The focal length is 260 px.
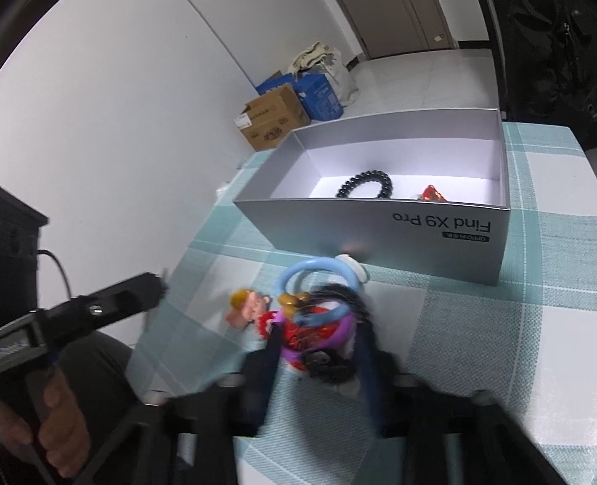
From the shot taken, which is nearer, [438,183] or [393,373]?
[393,373]

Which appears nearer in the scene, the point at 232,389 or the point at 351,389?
the point at 232,389

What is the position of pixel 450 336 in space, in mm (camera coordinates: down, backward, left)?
(50, -116, -82)

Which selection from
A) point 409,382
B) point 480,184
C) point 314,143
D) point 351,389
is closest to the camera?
point 409,382

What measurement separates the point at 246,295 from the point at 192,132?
41.40 inches

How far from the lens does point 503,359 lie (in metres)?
0.091

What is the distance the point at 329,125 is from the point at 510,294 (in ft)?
0.620

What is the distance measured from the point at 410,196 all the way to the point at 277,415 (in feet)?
0.612

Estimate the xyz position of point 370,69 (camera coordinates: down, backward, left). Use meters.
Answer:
(-1.459, -1.753, -0.561)

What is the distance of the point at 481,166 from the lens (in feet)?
0.509

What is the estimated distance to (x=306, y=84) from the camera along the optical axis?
3.721 ft

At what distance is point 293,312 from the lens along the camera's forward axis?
0.145m

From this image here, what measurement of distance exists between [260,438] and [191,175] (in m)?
1.084

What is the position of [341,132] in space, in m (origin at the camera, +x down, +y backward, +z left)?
(-0.096, -0.209, -0.035)

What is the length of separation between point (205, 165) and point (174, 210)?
245mm

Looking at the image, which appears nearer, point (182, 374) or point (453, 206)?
point (453, 206)

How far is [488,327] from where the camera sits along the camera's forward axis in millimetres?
106

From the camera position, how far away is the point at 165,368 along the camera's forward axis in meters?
0.213

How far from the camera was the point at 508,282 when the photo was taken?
11.2cm

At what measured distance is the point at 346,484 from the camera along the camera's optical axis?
0.293 feet

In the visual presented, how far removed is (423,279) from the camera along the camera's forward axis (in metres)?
0.145

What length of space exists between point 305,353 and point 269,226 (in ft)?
0.343

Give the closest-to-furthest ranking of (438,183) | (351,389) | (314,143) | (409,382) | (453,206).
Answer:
1. (409,382)
2. (453,206)
3. (351,389)
4. (438,183)
5. (314,143)
